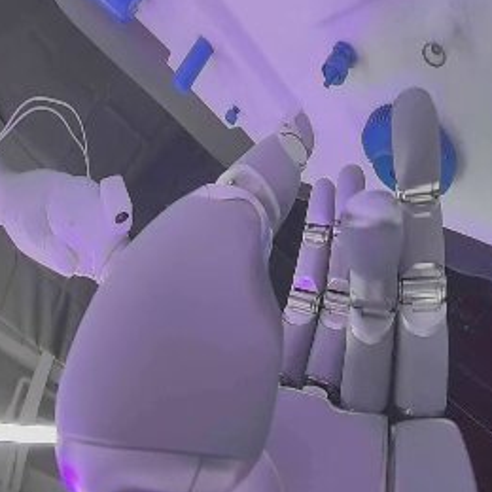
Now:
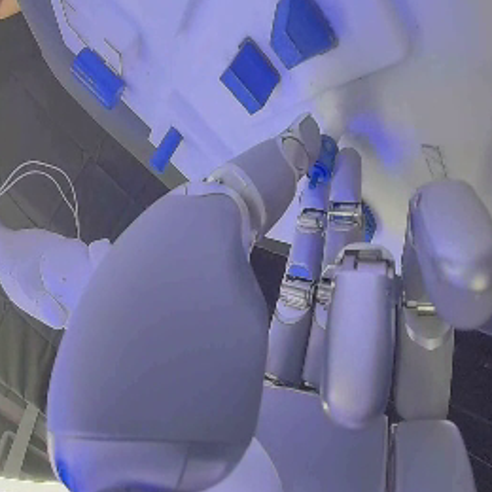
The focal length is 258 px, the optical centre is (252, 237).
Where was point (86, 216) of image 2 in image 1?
[96, 157]
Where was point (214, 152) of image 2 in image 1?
[253, 69]
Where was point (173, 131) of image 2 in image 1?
[201, 42]
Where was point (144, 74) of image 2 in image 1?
out of view
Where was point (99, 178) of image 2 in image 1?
[110, 118]
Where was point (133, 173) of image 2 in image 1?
[145, 112]
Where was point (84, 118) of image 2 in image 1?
[94, 56]
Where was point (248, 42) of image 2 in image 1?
out of view
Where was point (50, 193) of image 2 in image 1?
[58, 135]
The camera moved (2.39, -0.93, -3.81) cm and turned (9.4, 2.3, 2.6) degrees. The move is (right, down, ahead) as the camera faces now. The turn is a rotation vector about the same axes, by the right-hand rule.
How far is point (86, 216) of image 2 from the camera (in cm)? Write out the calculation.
Match in image 1: (96, 157)
Lens distortion: too large to triangulate
Estimated depth ≈ 109.0 cm
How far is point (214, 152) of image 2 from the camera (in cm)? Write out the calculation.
Match in image 1: (253, 69)
Lens distortion: too large to triangulate
Estimated depth ≈ 23.2 cm
